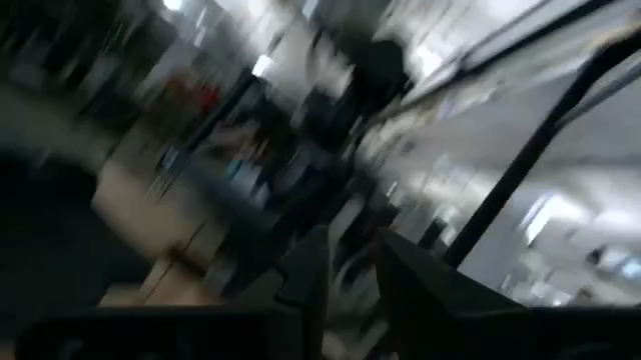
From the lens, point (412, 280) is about 7.0 cm away.
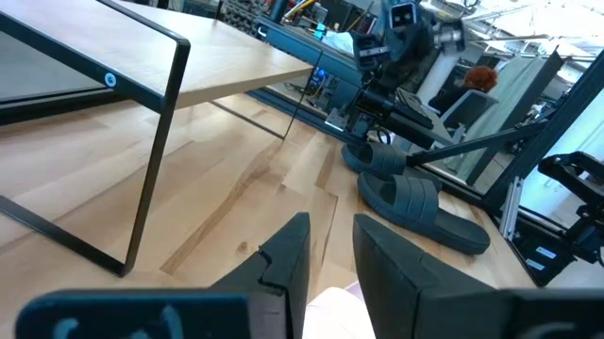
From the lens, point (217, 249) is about 29.6 cm away.
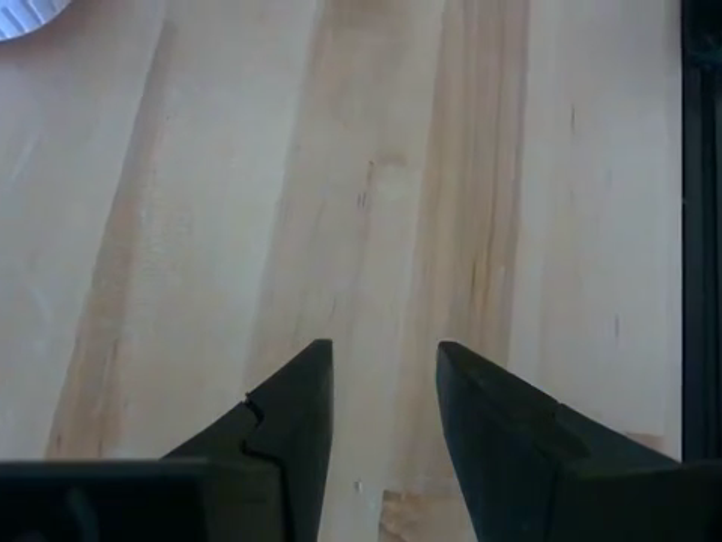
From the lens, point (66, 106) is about 14.6 cm away.
